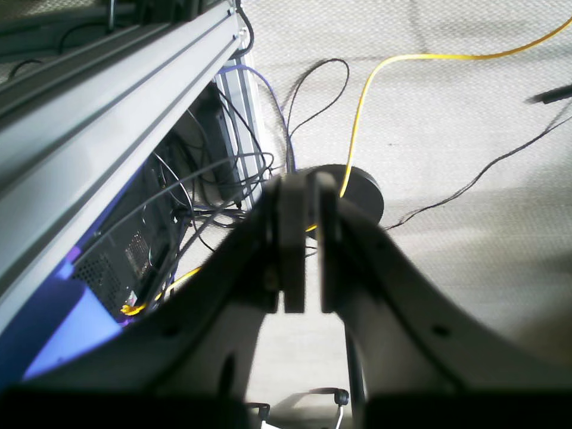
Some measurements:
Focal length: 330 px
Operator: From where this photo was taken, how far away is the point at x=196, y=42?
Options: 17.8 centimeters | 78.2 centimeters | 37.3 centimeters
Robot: 37.3 centimeters
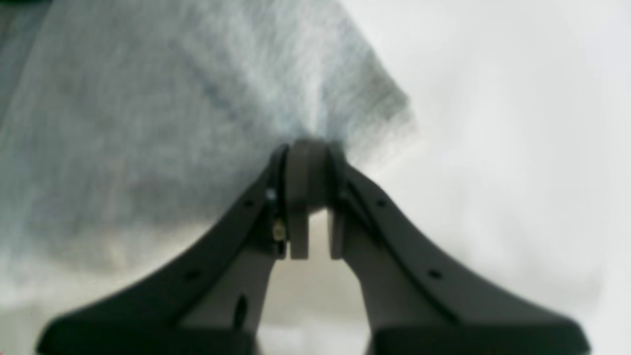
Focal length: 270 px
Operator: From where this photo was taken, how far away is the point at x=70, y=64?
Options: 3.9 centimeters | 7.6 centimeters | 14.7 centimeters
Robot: 14.7 centimeters
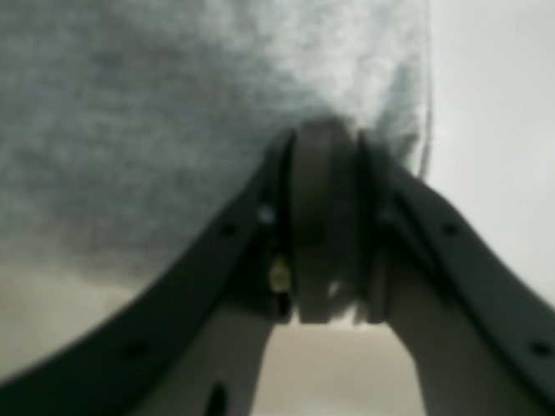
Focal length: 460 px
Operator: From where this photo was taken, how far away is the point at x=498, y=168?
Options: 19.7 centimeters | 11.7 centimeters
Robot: 11.7 centimeters
